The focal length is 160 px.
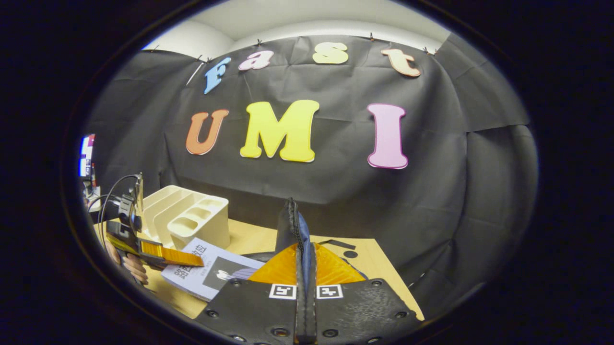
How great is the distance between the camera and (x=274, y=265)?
0.10 meters

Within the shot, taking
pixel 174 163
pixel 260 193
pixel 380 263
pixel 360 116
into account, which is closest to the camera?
pixel 380 263

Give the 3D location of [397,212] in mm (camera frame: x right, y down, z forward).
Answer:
(388, 119, 555)

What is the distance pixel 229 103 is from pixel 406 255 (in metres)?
1.25

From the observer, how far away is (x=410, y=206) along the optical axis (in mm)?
528

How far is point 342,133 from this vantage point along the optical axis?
1.847ft

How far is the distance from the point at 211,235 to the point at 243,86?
0.84 metres

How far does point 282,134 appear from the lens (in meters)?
0.63

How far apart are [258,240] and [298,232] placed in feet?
1.69

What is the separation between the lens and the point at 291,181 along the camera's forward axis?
63.3 centimetres

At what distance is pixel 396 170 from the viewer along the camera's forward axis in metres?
0.52

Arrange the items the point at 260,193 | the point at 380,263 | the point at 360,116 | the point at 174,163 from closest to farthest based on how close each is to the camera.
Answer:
the point at 380,263 → the point at 360,116 → the point at 260,193 → the point at 174,163

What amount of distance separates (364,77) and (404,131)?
0.34 meters

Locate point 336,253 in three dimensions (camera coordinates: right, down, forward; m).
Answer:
(0.130, 0.286, 0.539)

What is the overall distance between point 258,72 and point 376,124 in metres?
0.71

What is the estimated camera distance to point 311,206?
62.5 cm

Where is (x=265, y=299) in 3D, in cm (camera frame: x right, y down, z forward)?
(-1.8, 6.2, 5.5)

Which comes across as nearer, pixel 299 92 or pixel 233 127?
pixel 299 92

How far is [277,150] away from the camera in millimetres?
642

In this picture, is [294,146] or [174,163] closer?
[294,146]

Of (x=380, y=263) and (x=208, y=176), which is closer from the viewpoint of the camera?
(x=380, y=263)

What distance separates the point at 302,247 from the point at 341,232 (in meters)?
0.57

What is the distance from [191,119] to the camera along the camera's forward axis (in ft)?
2.46
